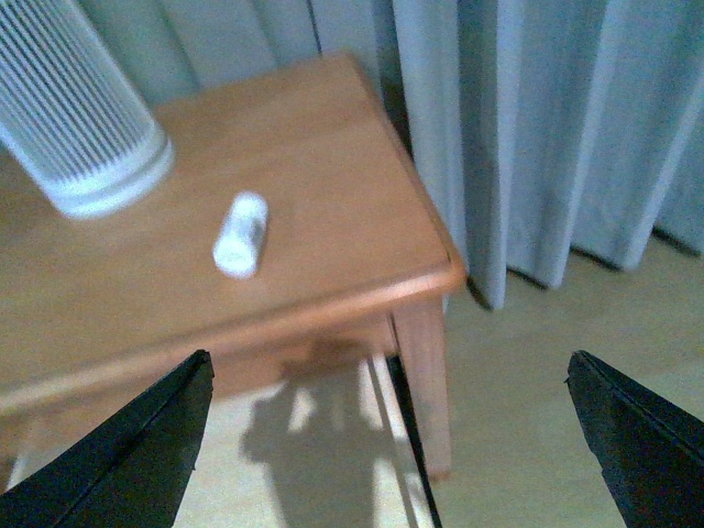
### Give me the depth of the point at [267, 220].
Approximately 12.9 inches.

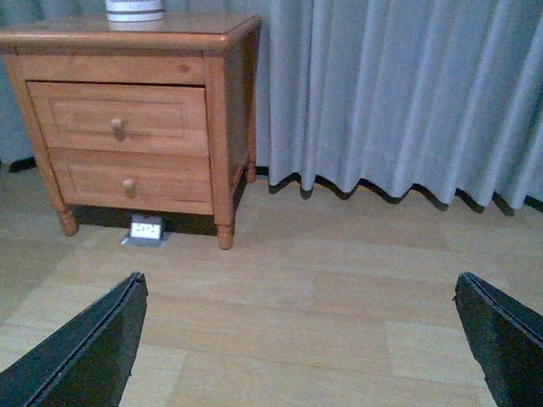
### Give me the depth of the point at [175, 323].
Approximately 30.0 inches.

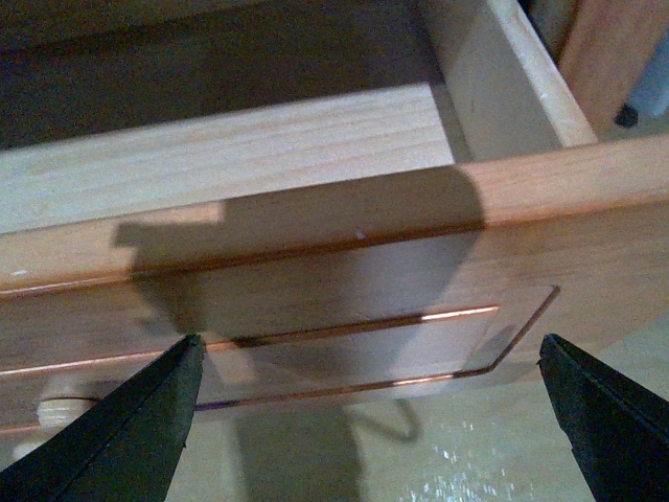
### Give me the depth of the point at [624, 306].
Approximately 4.6 inches.

